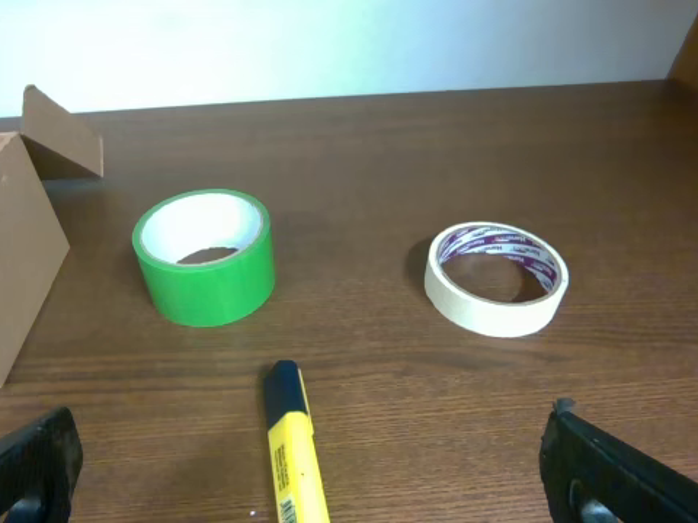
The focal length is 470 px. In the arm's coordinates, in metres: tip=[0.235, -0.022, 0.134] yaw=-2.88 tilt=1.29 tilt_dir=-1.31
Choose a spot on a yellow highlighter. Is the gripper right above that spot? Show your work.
Yellow highlighter: pixel (294, 465)
Spot straight below the gripper: below the image
Offset right in the image: about -0.011 m
Offset up in the image: about 0.056 m
Image right, in the arm's axes = (cos(yaw), sin(yaw)) = (cos(-2.88), sin(-2.88)) = (-0.966, -0.259)
Image up, in the arm's axes = (-sin(yaw), cos(yaw)) = (0.259, -0.966)
Move = offset right * image right + offset up * image up = -0.011 * (-0.966, -0.259) + 0.056 * (0.259, -0.966) = (0.025, -0.051) m
Goal = tip + move = (0.235, -0.022) + (0.025, -0.051) = (0.260, -0.073) m
Distance to move = sqrt(0.025^2 + (-0.051)^2) = 0.057 m
Lined up (within 0.02 m)? 0.057 >= 0.02, so no
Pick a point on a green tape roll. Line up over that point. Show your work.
Green tape roll: pixel (207, 292)
Spot straight below the gripper: below the image
Offset right in the image: about -0.067 m
Offset up in the image: about 0.158 m
Image right, in the arm's axes = (cos(yaw), sin(yaw)) = (cos(-2.88), sin(-2.88)) = (-0.966, -0.259)
Image up, in the arm's axes = (-sin(yaw), cos(yaw)) = (0.259, -0.966)
Move = offset right * image right + offset up * image up = -0.067 * (-0.966, -0.259) + 0.158 * (0.259, -0.966) = (0.106, -0.135) m
Goal = tip + move = (0.235, -0.022) + (0.106, -0.135) = (0.341, -0.157) m
Distance to move = sqrt(0.106^2 + (-0.135)^2) = 0.172 m
Lined up before moving (within 0.02 m)? 0.172 >= 0.02, so no
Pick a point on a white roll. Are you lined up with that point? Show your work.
White roll: pixel (505, 320)
Spot straight below the gripper: below the image
Offset right in the image: about 0.116 m
Offset up in the image: about 0.148 m
Image right, in the arm's axes = (cos(yaw), sin(yaw)) = (cos(-2.88), sin(-2.88)) = (-0.966, -0.259)
Image up, in the arm's axes = (-sin(yaw), cos(yaw)) = (0.259, -0.966)
Move = offset right * image right + offset up * image up = 0.116 * (-0.966, -0.259) + 0.148 * (0.259, -0.966) = (-0.074, -0.173) m
Goal = tip + move = (0.235, -0.022) + (-0.074, -0.173) = (0.161, -0.195) m
Distance to move = sqrt((-0.074)^2 + (-0.173)^2) = 0.188 m
Lined up (within 0.02 m)? 0.188 >= 0.02, so no
